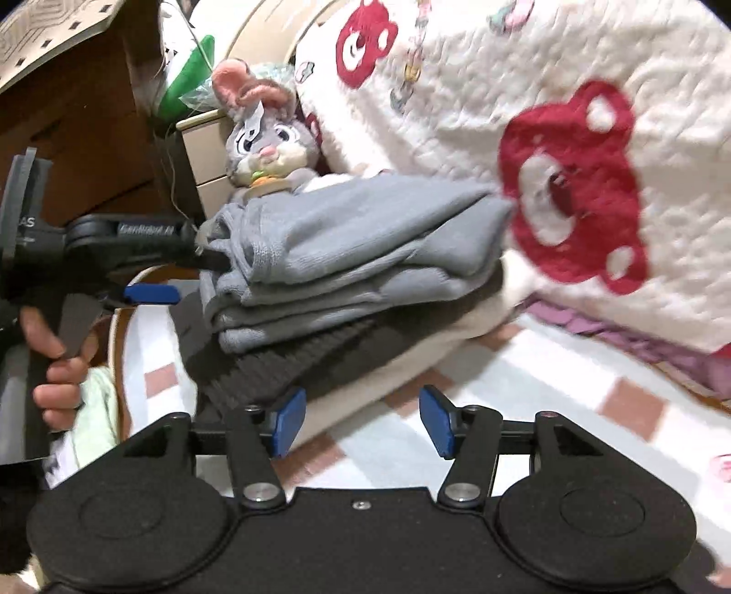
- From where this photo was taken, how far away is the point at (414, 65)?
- 0.425 meters
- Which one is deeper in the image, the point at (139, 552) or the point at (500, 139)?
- the point at (500, 139)
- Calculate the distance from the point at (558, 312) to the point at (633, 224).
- 0.161 meters
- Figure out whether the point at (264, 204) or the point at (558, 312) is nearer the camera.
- the point at (264, 204)
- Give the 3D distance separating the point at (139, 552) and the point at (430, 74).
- 0.572 meters
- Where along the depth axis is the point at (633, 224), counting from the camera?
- 0.261 meters
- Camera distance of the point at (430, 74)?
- 0.410 meters
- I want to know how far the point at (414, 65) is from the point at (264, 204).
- 0.356 meters
